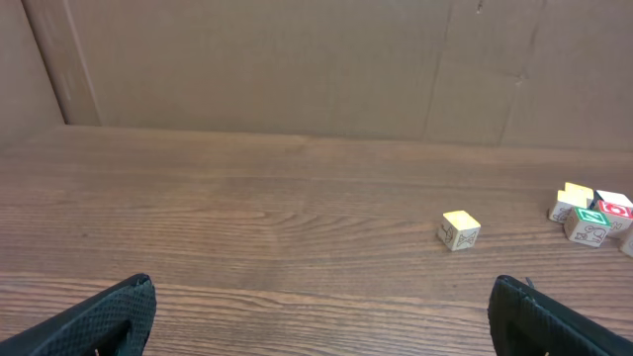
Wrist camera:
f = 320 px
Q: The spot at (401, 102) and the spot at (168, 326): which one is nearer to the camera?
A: The spot at (168, 326).
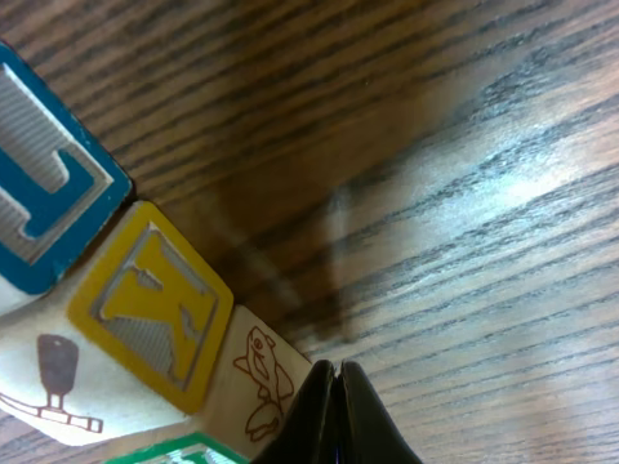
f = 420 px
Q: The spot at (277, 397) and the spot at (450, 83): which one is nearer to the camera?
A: The spot at (450, 83).
